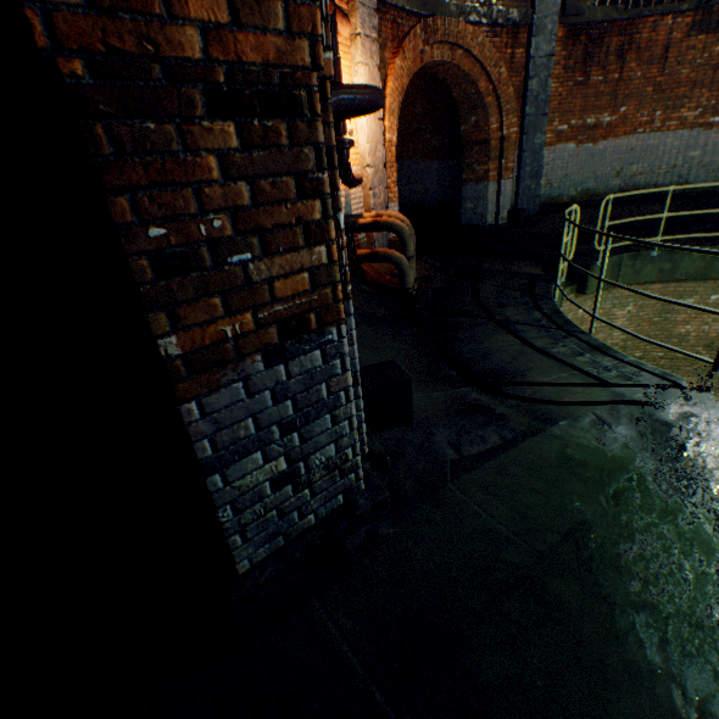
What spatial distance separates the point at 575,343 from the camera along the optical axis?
4737 mm

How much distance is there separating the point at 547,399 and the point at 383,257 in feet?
11.2

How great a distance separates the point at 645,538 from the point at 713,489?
3.11 feet

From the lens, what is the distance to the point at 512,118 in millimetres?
9723

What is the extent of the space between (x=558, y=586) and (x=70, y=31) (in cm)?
321

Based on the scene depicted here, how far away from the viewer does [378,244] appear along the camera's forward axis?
7.87m

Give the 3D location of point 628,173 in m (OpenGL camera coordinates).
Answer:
(7.36, 5.10, -10.77)

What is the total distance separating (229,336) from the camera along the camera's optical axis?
1.56 m

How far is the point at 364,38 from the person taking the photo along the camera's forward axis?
6.45 meters

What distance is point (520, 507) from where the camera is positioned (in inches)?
106

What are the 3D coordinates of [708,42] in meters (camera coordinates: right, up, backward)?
(8.24, 7.50, -9.31)

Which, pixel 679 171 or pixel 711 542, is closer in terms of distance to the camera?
pixel 711 542

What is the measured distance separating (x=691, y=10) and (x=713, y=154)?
10.8 ft

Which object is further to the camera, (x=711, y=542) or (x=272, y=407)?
(x=711, y=542)

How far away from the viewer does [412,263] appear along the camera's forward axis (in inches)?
253

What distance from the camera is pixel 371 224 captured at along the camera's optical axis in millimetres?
6228

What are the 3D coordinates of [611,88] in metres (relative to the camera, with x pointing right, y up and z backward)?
(6.36, 6.86, -9.97)

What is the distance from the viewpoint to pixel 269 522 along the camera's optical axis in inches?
77.8

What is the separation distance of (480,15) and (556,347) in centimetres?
825

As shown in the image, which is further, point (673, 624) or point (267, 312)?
point (673, 624)

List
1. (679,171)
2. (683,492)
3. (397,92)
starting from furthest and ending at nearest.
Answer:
(679,171) → (397,92) → (683,492)

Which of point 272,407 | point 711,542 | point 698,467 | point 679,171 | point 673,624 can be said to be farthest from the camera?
point 679,171

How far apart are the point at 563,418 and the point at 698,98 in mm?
11549
